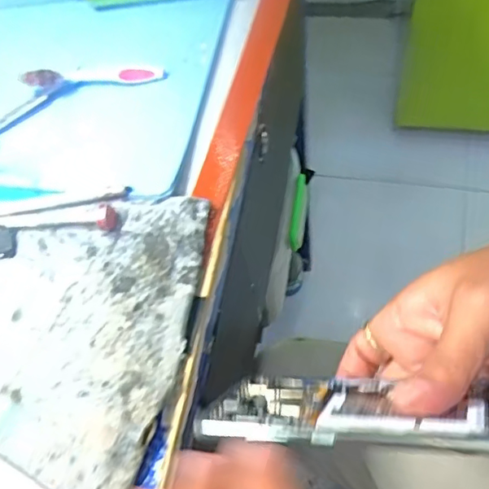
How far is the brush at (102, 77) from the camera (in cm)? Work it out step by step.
Edge pixels: (20, 80), (166, 76)
Real span across the view ≈ 11.1 cm
Span in pixels = sqrt((166 - 20)^2 + (80 - 76)^2) = 146 px
Focal length ≈ 550 px
Distance = focal length * real span / span in pixels = 550 * 11.1 / 146 = 41.8 cm
